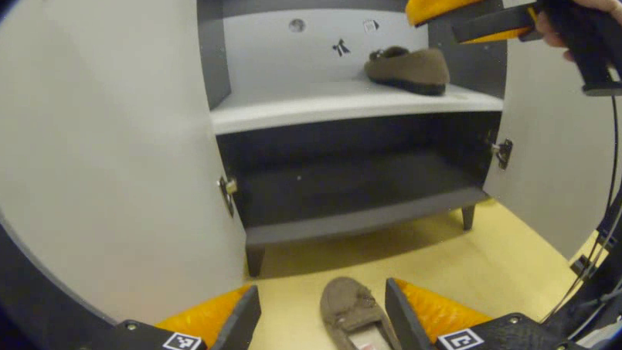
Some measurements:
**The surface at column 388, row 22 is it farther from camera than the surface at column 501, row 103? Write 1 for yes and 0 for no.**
1

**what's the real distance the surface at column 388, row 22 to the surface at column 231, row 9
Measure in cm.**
34.6

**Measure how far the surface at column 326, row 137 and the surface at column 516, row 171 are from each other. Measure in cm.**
41.7

